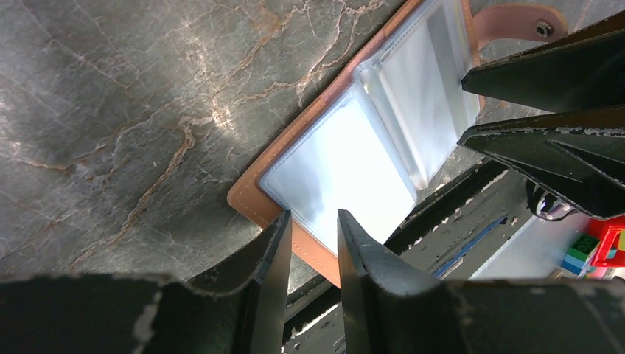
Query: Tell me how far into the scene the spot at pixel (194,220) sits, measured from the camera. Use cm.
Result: 12.7 centimeters
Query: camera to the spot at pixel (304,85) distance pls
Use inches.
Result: 5.2 inches
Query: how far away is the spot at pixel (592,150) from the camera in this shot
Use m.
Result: 0.137 meters
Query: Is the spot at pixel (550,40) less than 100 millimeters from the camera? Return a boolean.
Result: false
